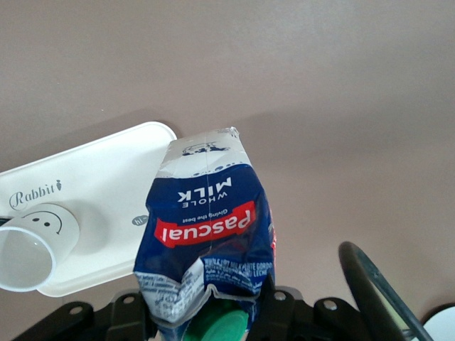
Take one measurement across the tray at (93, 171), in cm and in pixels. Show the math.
Physical size ≈ 22.2 cm
Edge pixels: (77, 147), (122, 276)
Size in pixels = √((122 - 77)² + (276 - 147)²) = 137 px
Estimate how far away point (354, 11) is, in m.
0.369
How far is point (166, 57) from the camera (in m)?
0.368
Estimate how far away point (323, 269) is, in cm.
49.0
